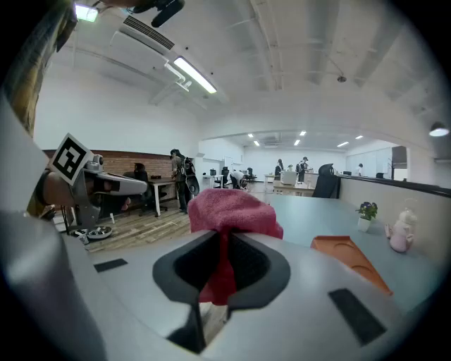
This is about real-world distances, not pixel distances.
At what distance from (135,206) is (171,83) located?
2.972m

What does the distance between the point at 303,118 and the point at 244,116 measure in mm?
1767

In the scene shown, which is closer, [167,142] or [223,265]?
[223,265]

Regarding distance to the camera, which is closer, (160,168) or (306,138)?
(160,168)

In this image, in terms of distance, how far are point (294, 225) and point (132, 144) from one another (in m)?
3.188

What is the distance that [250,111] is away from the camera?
2.929 meters

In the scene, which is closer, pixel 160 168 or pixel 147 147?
pixel 147 147

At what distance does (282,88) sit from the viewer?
2310mm

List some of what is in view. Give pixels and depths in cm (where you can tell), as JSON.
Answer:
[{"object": "cloth", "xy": [233, 211], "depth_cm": 10.6}, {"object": "box", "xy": [350, 258]}]

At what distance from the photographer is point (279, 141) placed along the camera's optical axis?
509.1cm

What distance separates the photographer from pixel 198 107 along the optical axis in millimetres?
3467

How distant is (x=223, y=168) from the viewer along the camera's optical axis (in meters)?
4.935

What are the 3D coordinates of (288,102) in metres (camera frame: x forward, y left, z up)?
(2.404, -1.787, 2.159)

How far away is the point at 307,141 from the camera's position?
4.532 metres

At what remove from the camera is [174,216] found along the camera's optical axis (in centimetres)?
210.9

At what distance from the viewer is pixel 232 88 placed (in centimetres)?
258.3

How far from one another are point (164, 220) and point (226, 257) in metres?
2.296

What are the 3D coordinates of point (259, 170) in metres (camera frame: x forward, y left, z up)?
(5.831, -1.899, 0.407)
